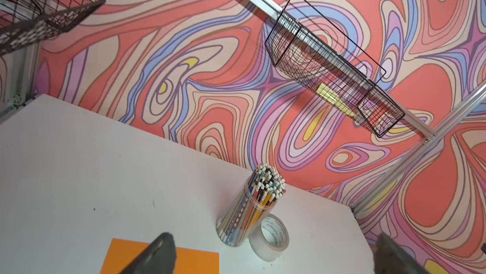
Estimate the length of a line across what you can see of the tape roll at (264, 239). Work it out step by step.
True size ≈ 10.4 cm
Edge pixels: (256, 254), (283, 223)
Apparent size = √((283 - 256)² + (254 - 223)²) = 41 px
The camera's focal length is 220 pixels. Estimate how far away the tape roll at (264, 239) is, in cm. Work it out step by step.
Distance from the camera = focal length × true size / apparent size = 220 × 10.4 / 41 = 55.8 cm
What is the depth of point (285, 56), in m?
0.616
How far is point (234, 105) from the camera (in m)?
0.675
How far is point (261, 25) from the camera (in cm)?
57.7
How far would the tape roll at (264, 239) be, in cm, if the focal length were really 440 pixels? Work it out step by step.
Distance from the camera = focal length × true size / apparent size = 440 × 10.4 / 41 = 111.6 cm
